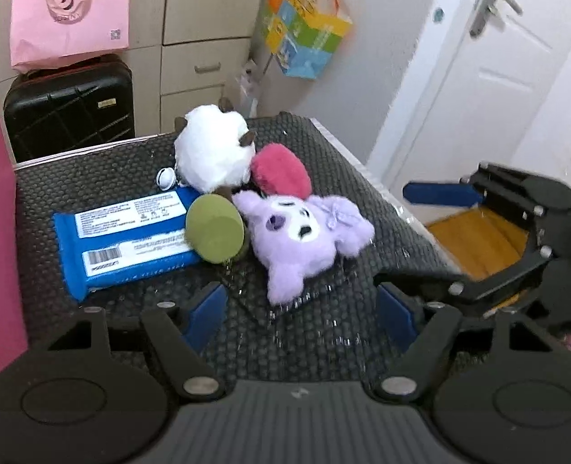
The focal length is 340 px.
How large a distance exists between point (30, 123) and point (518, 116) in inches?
63.11

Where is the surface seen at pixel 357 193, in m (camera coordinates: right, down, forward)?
(0.077, -0.041, 0.352)

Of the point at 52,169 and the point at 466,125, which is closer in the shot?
the point at 52,169

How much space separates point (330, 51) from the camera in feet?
2.489

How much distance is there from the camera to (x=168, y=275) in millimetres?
240

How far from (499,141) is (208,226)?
1311mm

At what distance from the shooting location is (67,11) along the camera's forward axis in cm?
53.7

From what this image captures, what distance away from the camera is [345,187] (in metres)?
0.353

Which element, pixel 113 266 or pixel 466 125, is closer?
pixel 113 266

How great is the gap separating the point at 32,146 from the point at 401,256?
0.837 meters

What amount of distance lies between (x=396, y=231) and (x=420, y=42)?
50.6cm

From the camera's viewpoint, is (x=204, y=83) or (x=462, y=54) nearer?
(x=462, y=54)

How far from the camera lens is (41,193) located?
0.254 metres

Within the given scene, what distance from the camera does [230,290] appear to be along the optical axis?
24.4 cm

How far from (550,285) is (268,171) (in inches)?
8.81

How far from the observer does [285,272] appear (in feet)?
0.731

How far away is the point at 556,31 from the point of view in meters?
0.735

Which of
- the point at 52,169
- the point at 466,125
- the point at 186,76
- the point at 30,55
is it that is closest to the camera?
the point at 52,169

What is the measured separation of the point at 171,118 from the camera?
3.701ft

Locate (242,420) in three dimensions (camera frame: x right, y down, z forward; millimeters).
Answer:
(-7, 31, 48)

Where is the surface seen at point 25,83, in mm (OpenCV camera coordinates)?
(-647, -349, 582)

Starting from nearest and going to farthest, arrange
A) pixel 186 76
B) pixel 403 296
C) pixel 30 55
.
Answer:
pixel 403 296
pixel 30 55
pixel 186 76

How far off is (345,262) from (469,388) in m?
0.229
